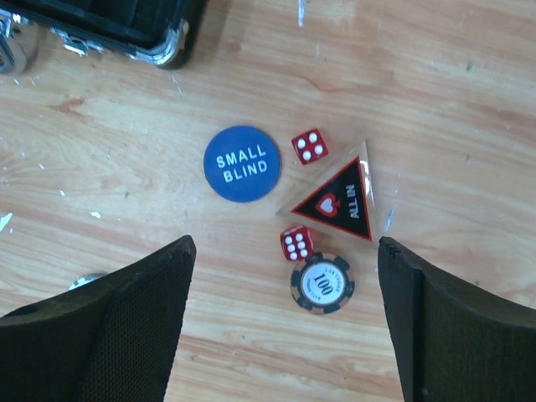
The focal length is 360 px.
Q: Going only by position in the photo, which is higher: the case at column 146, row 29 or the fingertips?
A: the case at column 146, row 29
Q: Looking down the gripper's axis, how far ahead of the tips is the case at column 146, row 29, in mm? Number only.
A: 107
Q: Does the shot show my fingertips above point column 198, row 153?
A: no
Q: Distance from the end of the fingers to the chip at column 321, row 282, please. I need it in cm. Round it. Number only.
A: 9
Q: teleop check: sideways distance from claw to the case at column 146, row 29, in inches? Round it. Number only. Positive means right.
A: -3
